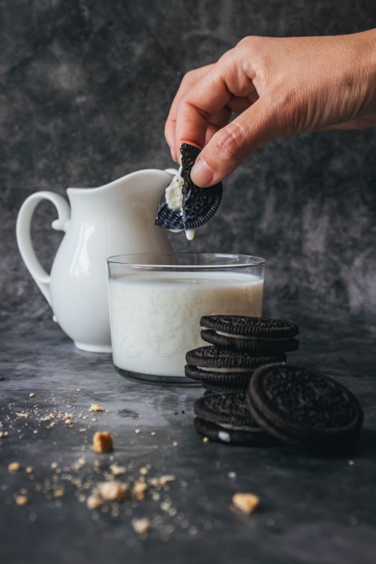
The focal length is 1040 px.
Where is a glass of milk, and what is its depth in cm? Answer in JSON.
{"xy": [174, 307], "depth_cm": 48.8}
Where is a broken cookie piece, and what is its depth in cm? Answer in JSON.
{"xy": [188, 198], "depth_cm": 50.9}
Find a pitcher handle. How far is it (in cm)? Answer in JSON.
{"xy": [26, 234], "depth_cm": 60.8}
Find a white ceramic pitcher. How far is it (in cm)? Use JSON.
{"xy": [91, 248], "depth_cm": 56.0}
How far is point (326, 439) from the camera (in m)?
0.405
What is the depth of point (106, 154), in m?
0.704
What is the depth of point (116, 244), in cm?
55.8
